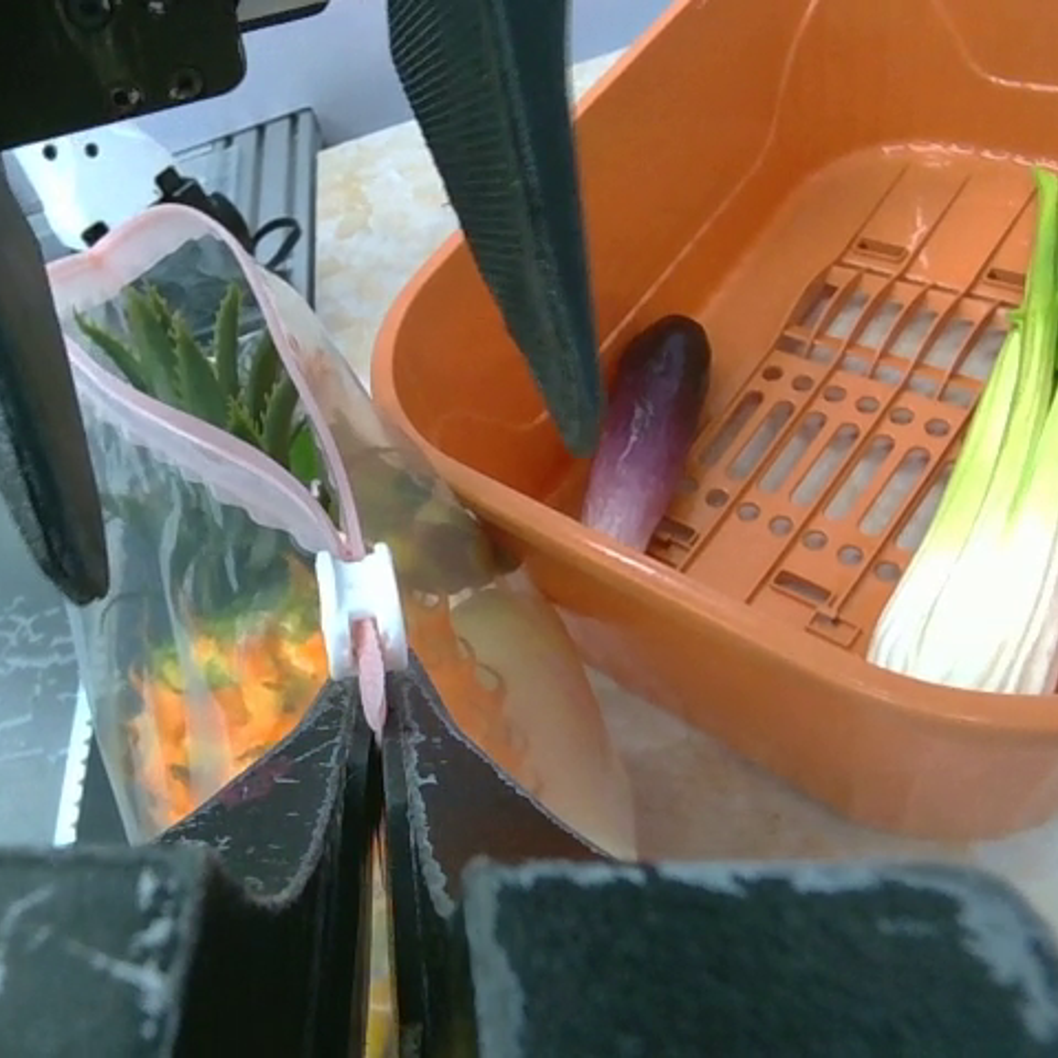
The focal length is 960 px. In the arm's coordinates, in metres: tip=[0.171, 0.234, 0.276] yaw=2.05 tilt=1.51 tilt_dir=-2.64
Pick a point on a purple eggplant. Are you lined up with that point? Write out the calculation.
Purple eggplant: pixel (662, 375)
Where the gripper would land, going straight down: (595, 990)
Offset right in the image ≈ 0.065 m
Offset up in the image ≈ 0.244 m
Image right, in the arm's axes = (cos(yaw), sin(yaw)) = (cos(2.05), sin(2.05)) = (-0.461, 0.887)
Image up, in the arm's axes = (-sin(yaw), cos(yaw)) = (-0.887, -0.461)
Move = offset right * image right + offset up * image up = 0.065 * (-0.461, 0.887) + 0.244 * (-0.887, -0.461) = (-0.246, -0.055) m
Target = tip + move = (0.171, 0.234) + (-0.246, -0.055) = (-0.075, 0.179) m
Distance to move = sqrt((-0.246)^2 + (-0.055)^2) = 0.252 m
Lined up (within 0.02 m)? 0.252 >= 0.02, so no
